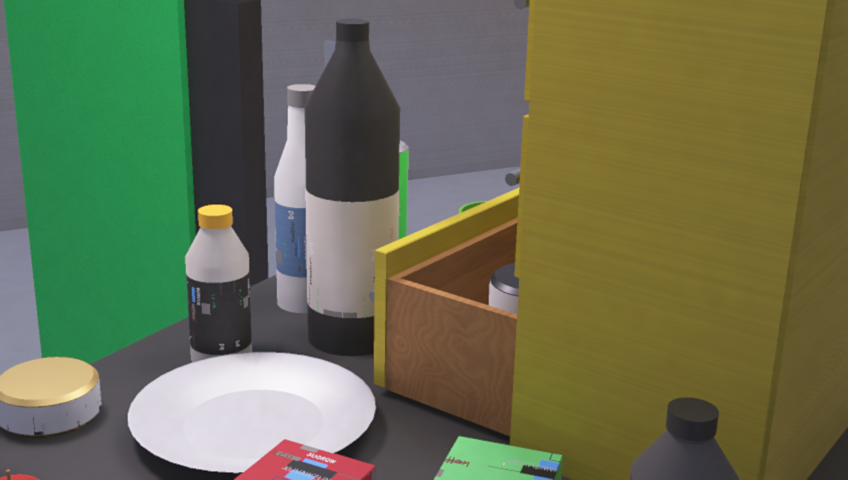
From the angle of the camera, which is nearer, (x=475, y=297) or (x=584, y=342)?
(x=584, y=342)

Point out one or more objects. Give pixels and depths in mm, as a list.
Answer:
- bottle (349, 191): 1006 mm
- plate (249, 409): 954 mm

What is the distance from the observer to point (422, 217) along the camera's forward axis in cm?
433.8

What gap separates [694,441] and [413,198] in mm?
3917

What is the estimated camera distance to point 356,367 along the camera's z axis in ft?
3.418

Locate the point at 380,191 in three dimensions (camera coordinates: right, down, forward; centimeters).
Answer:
(-4.0, -4.4, 101.7)

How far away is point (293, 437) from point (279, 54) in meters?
3.577

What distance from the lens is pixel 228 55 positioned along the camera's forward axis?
2.050 metres

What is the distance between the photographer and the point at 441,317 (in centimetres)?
92.5

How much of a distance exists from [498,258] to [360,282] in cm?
14.0

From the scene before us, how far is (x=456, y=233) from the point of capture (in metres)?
1.023

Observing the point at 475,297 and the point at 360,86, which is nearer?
the point at 360,86

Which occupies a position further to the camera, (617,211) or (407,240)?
(407,240)

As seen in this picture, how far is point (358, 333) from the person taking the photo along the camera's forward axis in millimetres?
1056

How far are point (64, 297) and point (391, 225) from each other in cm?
165.4

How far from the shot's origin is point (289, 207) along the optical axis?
1.117 m

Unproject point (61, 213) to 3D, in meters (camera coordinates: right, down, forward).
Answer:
(-0.787, -0.058, 2.416)

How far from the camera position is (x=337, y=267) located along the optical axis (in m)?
1.033
